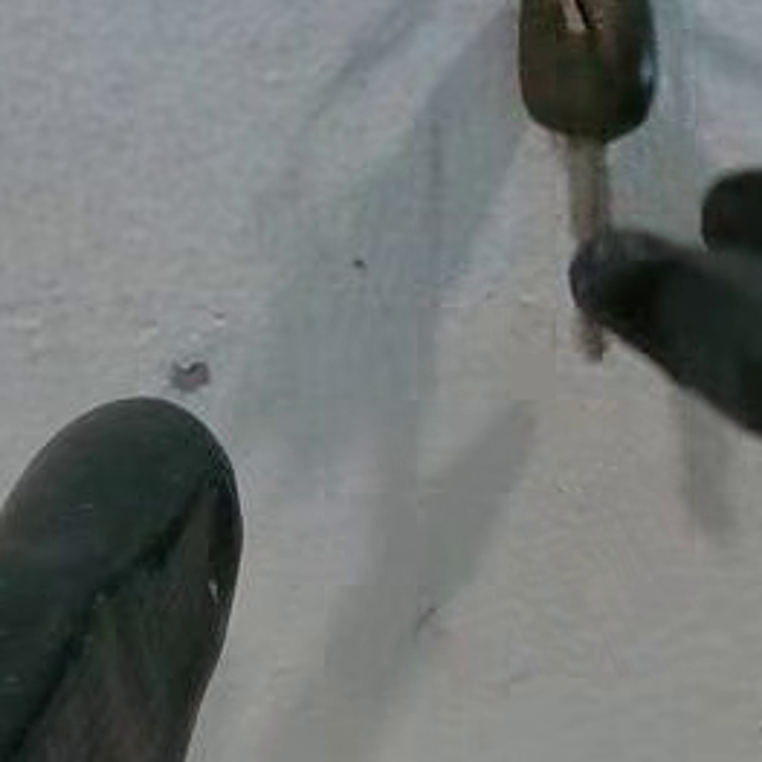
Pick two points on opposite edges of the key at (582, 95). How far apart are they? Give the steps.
Real span ≈ 2.6 cm
Opposite edges: (522, 95), (653, 95)
Span in the image = 653 - 522 = 131 px
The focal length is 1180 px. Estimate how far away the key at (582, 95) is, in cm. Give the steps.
Distance from the camera = focal length × real span / span in the image = 1180 × 2.6 / 131 = 23.4 cm
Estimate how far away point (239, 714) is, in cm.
29.1
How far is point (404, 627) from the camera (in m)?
0.292
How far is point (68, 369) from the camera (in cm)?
24.6
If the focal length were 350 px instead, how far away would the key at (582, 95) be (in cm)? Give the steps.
Distance from the camera = focal length × real span / span in the image = 350 × 2.6 / 131 = 6.9 cm
